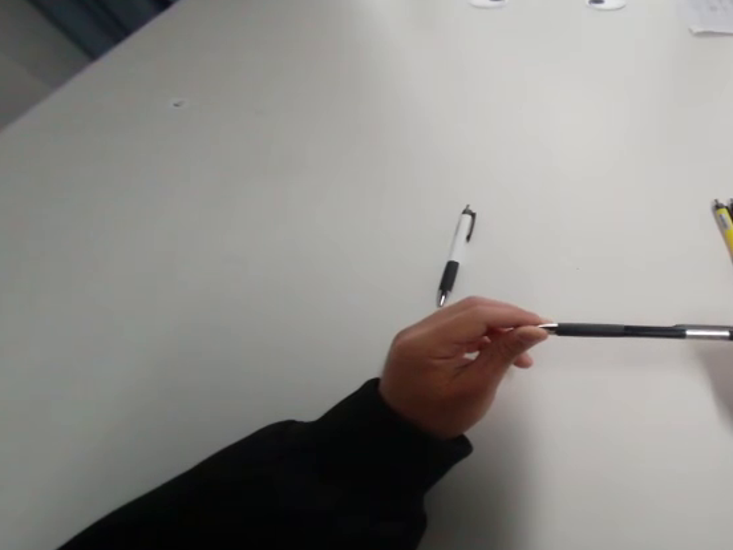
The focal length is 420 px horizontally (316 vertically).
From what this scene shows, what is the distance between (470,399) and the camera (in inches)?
9.13

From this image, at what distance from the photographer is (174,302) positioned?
1.647 feet

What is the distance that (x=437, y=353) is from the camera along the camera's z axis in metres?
0.233

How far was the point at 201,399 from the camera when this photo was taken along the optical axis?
46.8cm

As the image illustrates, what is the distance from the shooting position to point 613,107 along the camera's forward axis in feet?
1.508

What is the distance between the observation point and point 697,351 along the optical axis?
246 mm
